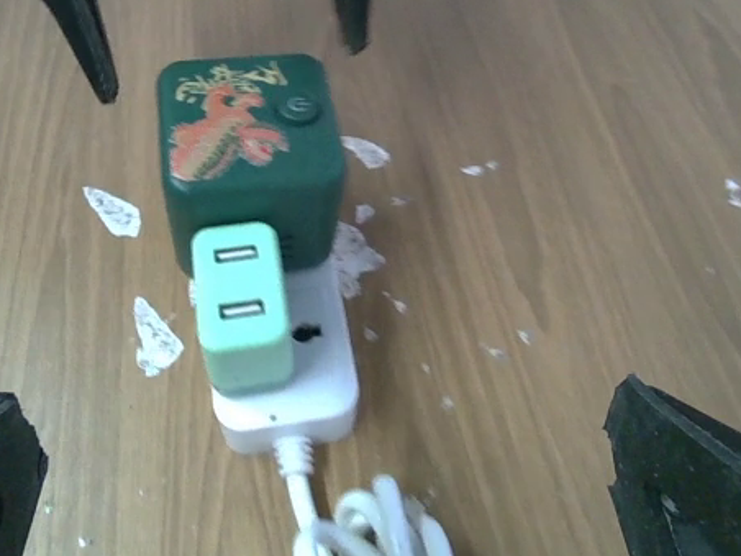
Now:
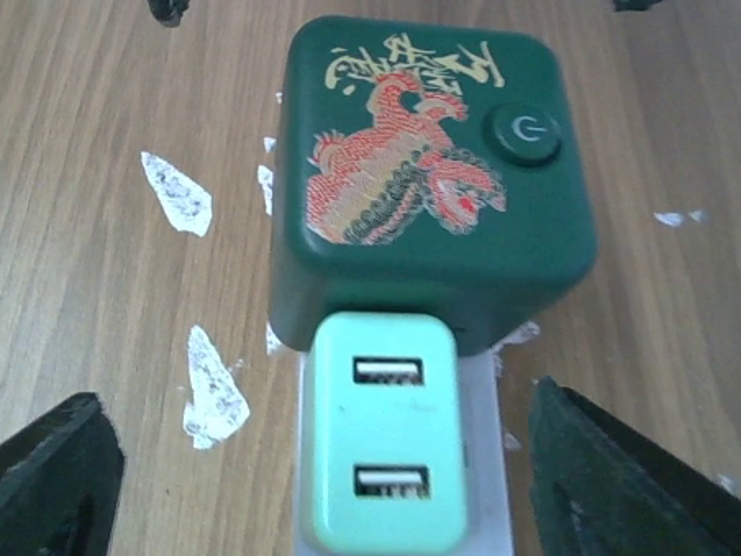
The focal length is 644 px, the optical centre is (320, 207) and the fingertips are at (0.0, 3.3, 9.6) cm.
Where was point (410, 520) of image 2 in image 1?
[253, 325]
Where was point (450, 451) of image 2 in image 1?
[274, 287]
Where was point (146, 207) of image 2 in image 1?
[91, 224]
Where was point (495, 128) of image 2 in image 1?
[279, 107]
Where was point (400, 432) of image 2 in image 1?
[243, 282]
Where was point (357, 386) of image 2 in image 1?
[217, 264]
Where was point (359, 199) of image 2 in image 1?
[200, 156]
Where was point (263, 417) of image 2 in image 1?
[192, 348]
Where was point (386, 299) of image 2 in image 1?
[230, 215]
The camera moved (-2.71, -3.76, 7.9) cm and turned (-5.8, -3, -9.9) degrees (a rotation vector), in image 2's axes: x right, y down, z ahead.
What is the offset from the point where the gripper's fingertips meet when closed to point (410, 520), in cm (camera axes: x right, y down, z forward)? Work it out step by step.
Match in image 1: (253, 325)
Lens distortion: small
With the camera's turn undone = (253, 325) rotated by (5.8, 3, 9.9) degrees = (274, 248)
Disparity in y = 248 - 520 = -272 px
Pixels from centre = 248 - 207 = 41 px
Depth = (focal length * move down - pixels from centre * move ahead) / disparity = (644 * (-3.76) - 41 * 7.9) / (-272) = (-2421.44 - 323.9) / (-272) = -2745.34 / (-272) = 10.1 cm
Right of the camera = (x - centre x) * depth / focal length = (410 - 320) * 10.1 / 644 = 1.4 cm
Down from the camera = (y - centre y) * depth / focal length = (520 - 207) * 10.1 / 644 = 4.9 cm
From the fingertips = (right, down, depth) - fingertips = (1.4, 4.9, 10.1) - (0.0, 3.3, 9.6) = (1.4, 1.6, 0.5) cm
If I closed now, would that point be between the fingertips? maybe
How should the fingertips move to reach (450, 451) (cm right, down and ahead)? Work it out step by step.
Match in image 1: (274, 287)
Lens distortion: small
With the camera's turn undone = (274, 287) rotated by (5.8, 3, 9.9) degrees = (301, 215)
Disparity in y = 215 - 451 = -236 px
Pixels from centre = 215 - 207 = 8 px
Depth = (focal length * move down - pixels from centre * move ahead) / disparity = (644 * (-3.76) - 8 * 7.9) / (-236) = (-2421.44 - 63.2) / (-236) = -2484.64 / (-236) = 10.5 cm
Right of the camera = (x - centre x) * depth / focal length = (450 - 320) * 10.5 / 644 = 2.1 cm
Down from the camera = (y - centre y) * depth / focal length = (451 - 207) * 10.5 / 644 = 4.0 cm
From the fingertips = (right, down, depth) - fingertips = (2.1, 4.0, 10.5) - (0.0, 3.3, 9.6) = (2.1, 0.7, 0.9) cm
If I closed now, would that point be between the fingertips? maybe
